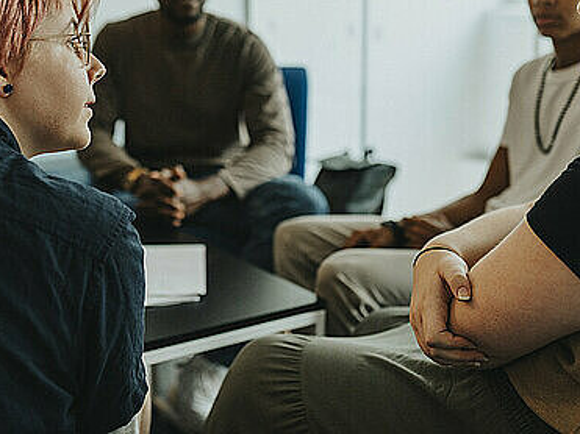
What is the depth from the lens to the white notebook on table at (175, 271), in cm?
216.5
